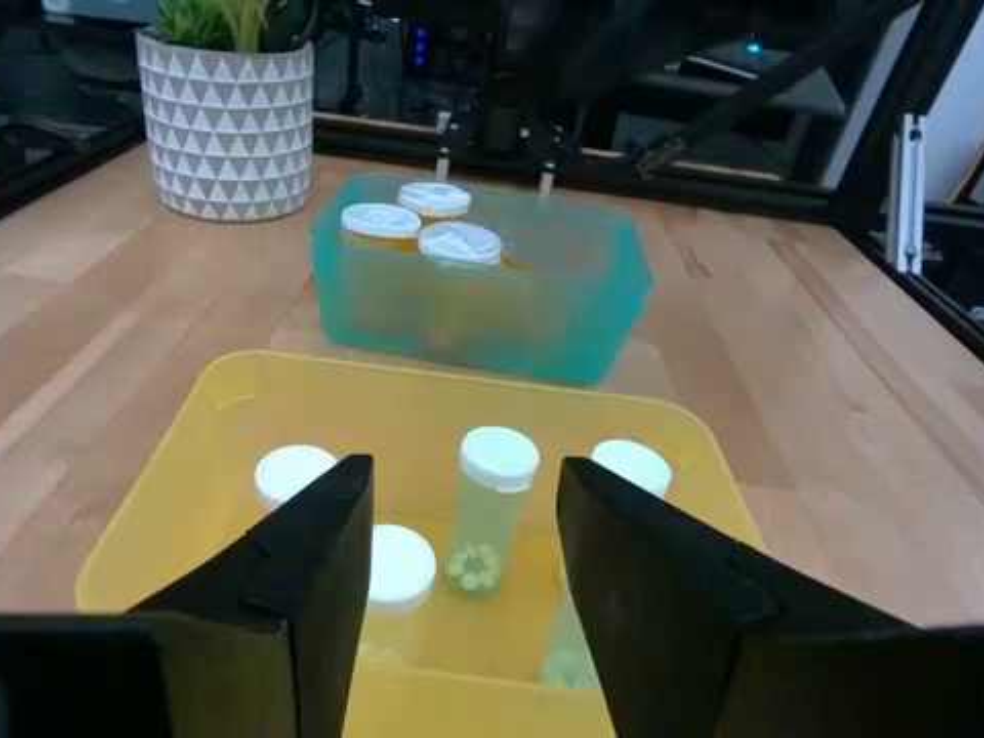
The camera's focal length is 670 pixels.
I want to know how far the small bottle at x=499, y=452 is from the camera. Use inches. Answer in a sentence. The camera is separated from the small bottle at x=499, y=452 by 8.9in.
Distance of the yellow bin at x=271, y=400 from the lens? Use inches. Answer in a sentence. The yellow bin at x=271, y=400 has a depth from the camera of 10.4in.
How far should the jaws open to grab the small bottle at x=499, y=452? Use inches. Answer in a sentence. Width-wise, the small bottle at x=499, y=452 comes in at 0.8in.
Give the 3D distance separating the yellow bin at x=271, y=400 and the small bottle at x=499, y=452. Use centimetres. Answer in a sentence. The distance from the yellow bin at x=271, y=400 to the small bottle at x=499, y=452 is 9.4cm.
